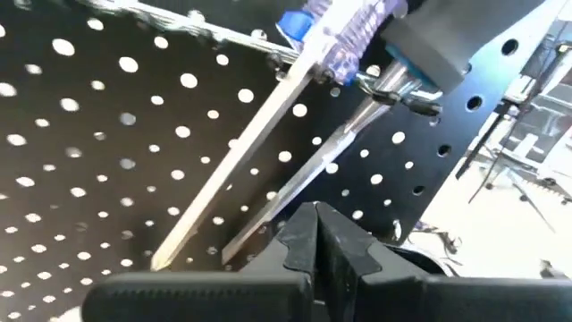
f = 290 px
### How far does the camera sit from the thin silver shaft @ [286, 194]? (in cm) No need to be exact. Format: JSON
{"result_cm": 14}

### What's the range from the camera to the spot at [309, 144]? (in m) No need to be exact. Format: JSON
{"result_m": 0.14}

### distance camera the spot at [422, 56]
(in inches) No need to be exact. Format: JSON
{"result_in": 3}

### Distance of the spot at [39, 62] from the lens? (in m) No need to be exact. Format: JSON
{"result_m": 0.12}

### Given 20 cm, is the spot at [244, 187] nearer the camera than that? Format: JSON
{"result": true}

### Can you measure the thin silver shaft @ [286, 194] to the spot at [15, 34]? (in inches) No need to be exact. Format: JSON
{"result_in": 5}

